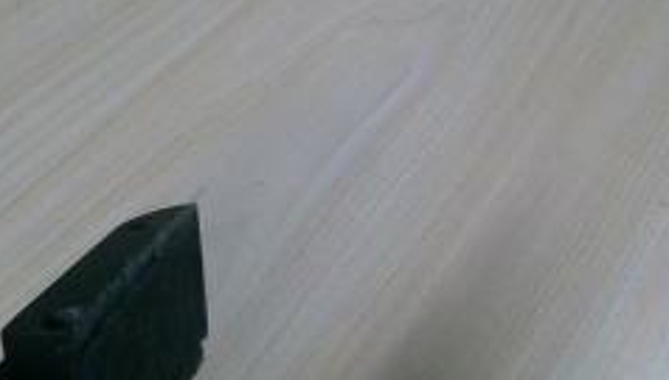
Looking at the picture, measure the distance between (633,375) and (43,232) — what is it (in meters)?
0.160

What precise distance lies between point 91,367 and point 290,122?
0.125 m

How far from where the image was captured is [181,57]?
0.197m

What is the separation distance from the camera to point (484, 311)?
0.158 metres

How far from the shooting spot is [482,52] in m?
0.198

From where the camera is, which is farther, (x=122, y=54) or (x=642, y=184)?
(x=122, y=54)

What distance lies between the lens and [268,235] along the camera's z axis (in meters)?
0.168

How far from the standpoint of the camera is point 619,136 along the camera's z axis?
0.183 metres

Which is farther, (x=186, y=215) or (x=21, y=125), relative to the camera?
(x=21, y=125)

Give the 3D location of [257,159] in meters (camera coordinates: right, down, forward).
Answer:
(-0.022, -0.009, 0.180)

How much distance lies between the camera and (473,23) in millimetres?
204

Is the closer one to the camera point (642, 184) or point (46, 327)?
point (46, 327)

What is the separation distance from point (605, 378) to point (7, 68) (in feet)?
0.637

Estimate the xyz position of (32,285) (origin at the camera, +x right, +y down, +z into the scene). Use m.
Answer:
(-0.077, 0.025, 0.162)

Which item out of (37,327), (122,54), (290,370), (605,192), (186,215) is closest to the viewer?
(37,327)

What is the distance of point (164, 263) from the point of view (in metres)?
0.086

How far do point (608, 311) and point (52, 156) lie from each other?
0.161 m

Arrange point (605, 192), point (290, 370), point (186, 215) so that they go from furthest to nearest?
point (605, 192) → point (290, 370) → point (186, 215)

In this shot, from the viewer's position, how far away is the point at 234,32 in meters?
0.202

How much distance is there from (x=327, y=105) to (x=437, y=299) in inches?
2.70

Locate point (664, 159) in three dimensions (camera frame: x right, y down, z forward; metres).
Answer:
(0.101, -0.010, 0.179)

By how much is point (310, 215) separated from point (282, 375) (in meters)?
0.044

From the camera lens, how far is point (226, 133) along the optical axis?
184 millimetres
